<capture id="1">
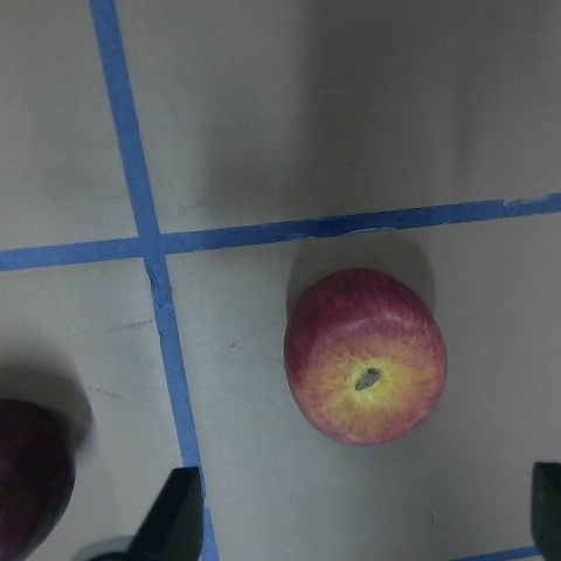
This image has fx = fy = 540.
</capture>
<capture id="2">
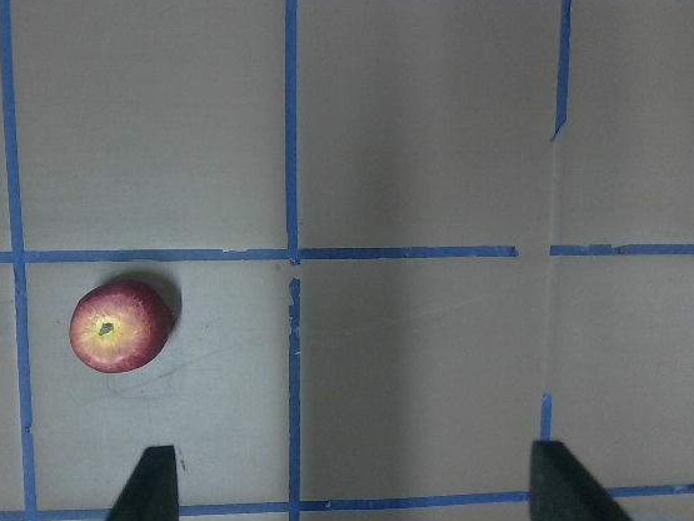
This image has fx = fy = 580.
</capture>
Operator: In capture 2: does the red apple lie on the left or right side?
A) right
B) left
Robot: B
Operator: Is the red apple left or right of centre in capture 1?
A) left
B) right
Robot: B
